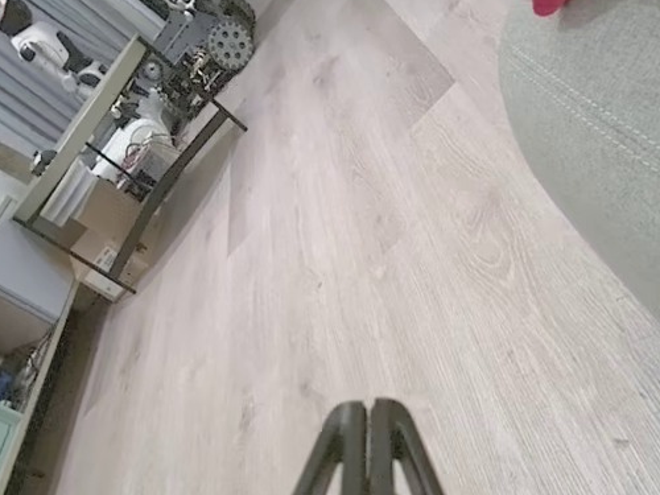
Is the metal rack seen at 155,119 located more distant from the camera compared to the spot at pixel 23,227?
yes

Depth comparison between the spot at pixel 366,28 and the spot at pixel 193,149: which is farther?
the spot at pixel 193,149

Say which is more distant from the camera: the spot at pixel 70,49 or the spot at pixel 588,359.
the spot at pixel 70,49

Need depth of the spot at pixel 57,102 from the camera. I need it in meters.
3.77 m

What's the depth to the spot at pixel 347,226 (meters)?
1.34 m

